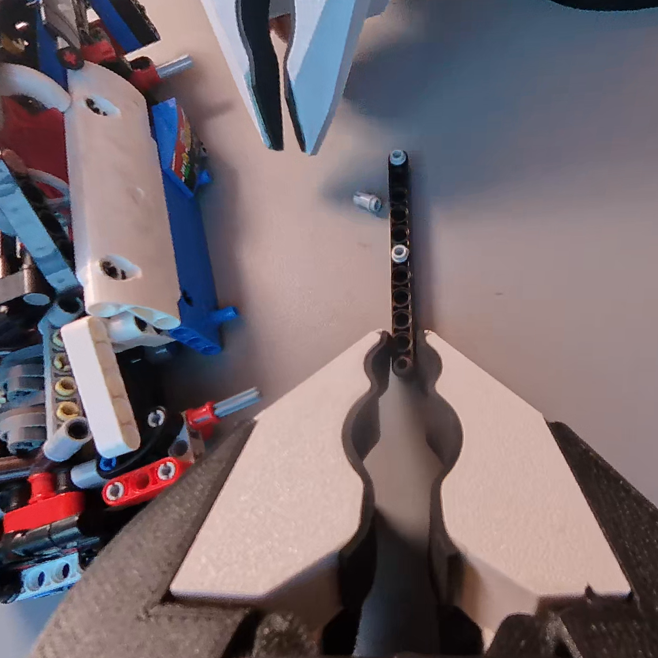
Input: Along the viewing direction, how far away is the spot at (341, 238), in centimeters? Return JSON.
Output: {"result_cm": 18.1}
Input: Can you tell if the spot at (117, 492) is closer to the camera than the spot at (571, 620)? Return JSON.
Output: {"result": false}
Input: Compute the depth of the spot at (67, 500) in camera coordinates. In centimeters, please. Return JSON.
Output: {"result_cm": 14.2}
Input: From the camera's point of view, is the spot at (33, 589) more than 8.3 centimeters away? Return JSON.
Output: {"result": true}
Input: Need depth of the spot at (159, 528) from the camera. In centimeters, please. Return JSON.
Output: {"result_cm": 7.5}
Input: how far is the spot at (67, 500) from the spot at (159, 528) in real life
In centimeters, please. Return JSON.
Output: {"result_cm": 8.4}
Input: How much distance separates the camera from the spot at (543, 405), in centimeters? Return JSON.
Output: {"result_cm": 13.3}
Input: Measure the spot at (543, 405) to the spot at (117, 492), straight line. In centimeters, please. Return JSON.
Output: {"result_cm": 12.8}
